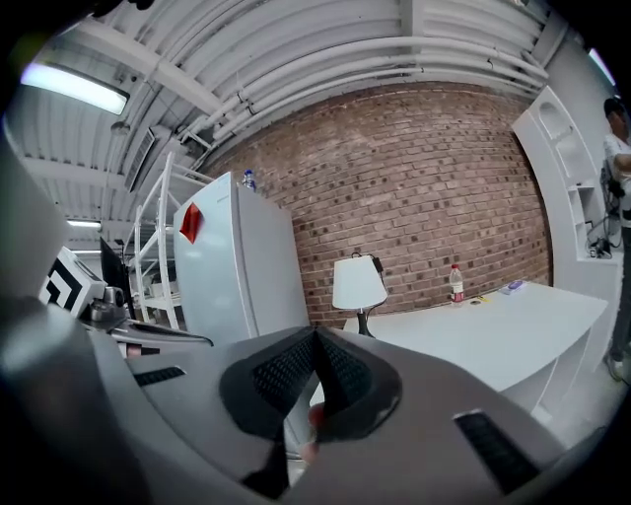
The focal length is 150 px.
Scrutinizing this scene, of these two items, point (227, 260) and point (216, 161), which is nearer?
point (227, 260)

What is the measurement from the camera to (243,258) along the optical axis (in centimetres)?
50.9

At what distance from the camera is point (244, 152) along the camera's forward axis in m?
1.262

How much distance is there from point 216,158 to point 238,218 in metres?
1.621

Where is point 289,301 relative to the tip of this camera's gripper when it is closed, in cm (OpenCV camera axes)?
(-12.8, 20.8, 66.4)

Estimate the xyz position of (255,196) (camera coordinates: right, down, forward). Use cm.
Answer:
(-27.6, -26.2, 64.9)

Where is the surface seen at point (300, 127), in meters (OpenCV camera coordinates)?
(-0.124, -1.075, 1.060)

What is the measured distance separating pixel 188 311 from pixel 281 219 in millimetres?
710

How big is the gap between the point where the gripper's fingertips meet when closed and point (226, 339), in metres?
0.597

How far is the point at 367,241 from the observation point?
899 mm

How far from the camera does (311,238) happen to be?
1.020 m

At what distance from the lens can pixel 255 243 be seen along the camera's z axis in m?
0.597

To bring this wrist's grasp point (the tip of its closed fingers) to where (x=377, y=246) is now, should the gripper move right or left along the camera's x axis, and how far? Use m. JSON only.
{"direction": "right", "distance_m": 0.393}

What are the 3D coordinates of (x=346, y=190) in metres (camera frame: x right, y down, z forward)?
(0.212, -0.412, 0.940)

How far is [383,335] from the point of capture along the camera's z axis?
0.564m

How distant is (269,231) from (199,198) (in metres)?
0.359

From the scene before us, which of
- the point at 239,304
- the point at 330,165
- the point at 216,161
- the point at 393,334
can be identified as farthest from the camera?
the point at 216,161

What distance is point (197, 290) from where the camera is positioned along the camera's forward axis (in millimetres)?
548

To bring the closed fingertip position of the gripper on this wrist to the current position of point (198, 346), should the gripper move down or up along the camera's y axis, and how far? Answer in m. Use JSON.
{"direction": "down", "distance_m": 0.039}

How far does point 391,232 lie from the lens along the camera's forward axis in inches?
33.46

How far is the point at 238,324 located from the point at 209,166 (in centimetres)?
194.3

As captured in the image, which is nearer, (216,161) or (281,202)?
(281,202)

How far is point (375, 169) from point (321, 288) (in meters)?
0.882

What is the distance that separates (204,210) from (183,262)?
0.959ft

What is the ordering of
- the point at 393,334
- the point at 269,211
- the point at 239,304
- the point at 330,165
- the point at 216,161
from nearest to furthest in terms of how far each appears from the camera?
the point at 239,304 < the point at 393,334 < the point at 269,211 < the point at 330,165 < the point at 216,161

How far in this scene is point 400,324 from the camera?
0.619 m

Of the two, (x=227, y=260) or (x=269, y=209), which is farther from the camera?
(x=269, y=209)
